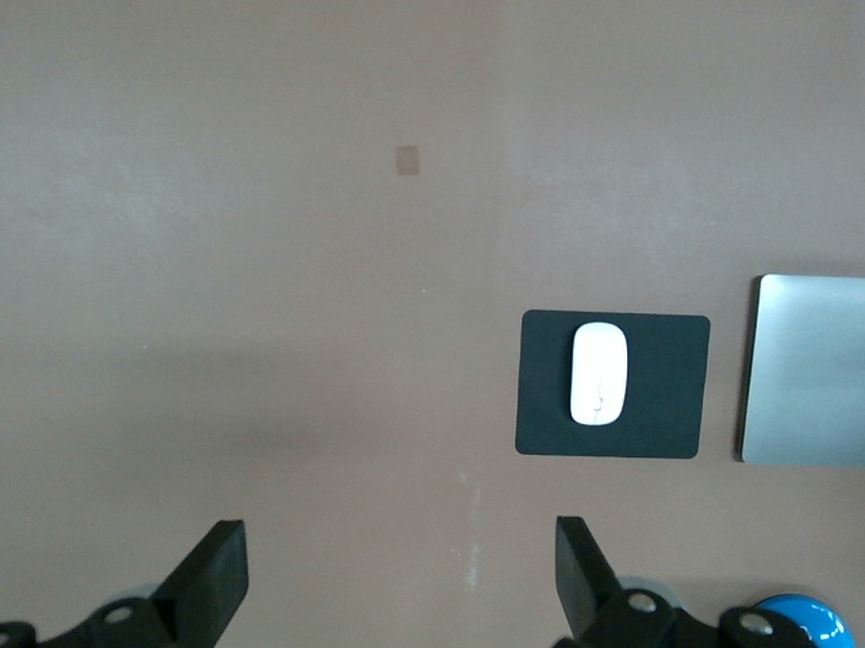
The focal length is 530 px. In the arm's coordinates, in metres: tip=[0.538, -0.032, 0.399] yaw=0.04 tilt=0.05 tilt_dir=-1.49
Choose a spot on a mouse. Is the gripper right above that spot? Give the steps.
Mouse: pixel (599, 365)
Where the gripper would land: (426, 337)
Error right in the image ≈ 0.183 m
Error up in the image ≈ -0.031 m
Image right, in the arm's axes = (cos(yaw), sin(yaw)) = (cos(0.04), sin(0.04)) = (0.999, 0.040)
Image up, in the arm's axes = (-sin(yaw), cos(yaw)) = (-0.040, 0.999)
Move = error right · image right + error up · image up = 0.183 · (0.999, 0.040) + (-0.031) · (-0.040, 0.999) = (0.184, -0.024) m
Target = tip + move = (0.538, -0.032) + (0.184, -0.024) = (0.722, -0.056) m
Distance to move = √(0.184² + (-0.024)²) = 0.186 m
Lined up (within 0.02 m)? 0.186 ≥ 0.02, so no
